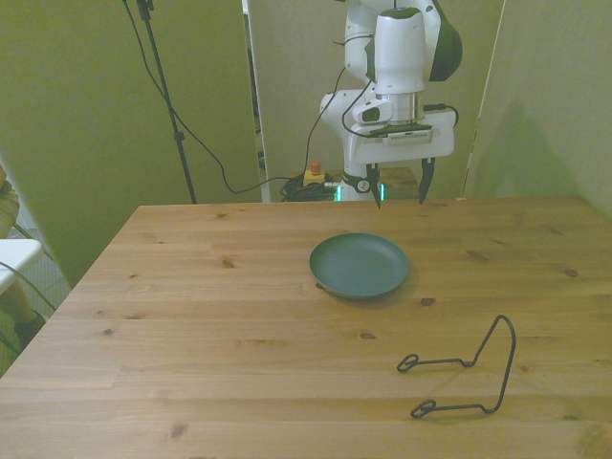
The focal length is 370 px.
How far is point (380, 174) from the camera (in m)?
0.73
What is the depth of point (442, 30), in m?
0.68
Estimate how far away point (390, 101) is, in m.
0.65
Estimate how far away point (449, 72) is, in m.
0.70
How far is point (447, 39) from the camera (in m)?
0.67
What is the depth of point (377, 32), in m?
0.63
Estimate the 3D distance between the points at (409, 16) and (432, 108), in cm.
16.1
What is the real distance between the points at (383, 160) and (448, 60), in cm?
21.1
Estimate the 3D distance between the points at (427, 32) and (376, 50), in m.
0.12
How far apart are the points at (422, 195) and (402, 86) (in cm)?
22.2
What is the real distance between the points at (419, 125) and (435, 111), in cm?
4.1
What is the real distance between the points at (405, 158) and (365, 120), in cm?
11.1
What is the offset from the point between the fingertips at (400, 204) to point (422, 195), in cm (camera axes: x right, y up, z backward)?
3.9, 1.6, 2.0
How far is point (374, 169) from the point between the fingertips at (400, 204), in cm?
9.9
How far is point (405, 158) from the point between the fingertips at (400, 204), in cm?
10.3
